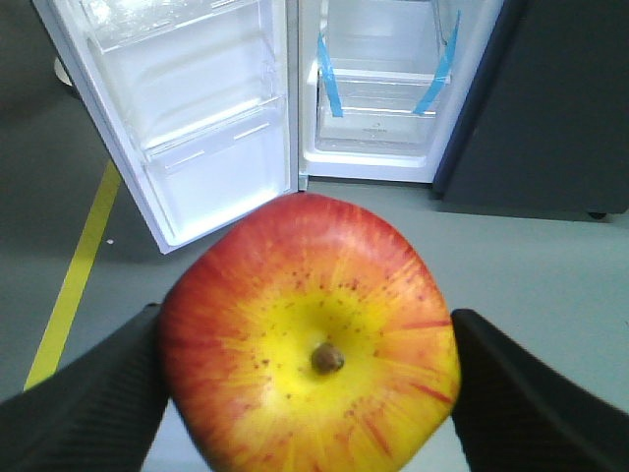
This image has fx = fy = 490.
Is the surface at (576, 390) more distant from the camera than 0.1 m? no
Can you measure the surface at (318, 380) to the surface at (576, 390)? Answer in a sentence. The distance of the surface at (318, 380) from the surface at (576, 390) is about 0.043 m.
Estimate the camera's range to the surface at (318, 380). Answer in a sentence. The surface at (318, 380) appears at a camera distance of 0.080 m.
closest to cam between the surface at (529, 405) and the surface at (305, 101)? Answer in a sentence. Between the surface at (529, 405) and the surface at (305, 101), the one that comes first in depth is the surface at (529, 405).
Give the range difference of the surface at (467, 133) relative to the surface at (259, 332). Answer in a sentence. The difference in camera distance, the surface at (467, 133) minus the surface at (259, 332), is 1.005 m.
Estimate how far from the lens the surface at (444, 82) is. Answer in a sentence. The distance from the camera to the surface at (444, 82) is 1.089 m.
